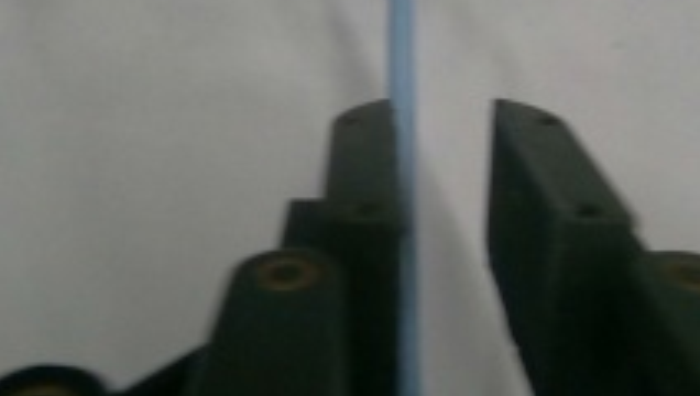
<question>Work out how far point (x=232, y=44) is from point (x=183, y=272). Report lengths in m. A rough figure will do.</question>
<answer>0.05 m</answer>
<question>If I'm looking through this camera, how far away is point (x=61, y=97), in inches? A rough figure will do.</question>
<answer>6 in</answer>
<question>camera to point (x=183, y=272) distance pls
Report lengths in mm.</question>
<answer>144 mm</answer>
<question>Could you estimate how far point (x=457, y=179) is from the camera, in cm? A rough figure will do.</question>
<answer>14 cm</answer>
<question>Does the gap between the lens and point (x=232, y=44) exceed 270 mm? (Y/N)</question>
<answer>N</answer>
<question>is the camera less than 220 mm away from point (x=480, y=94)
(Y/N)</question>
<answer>Y</answer>
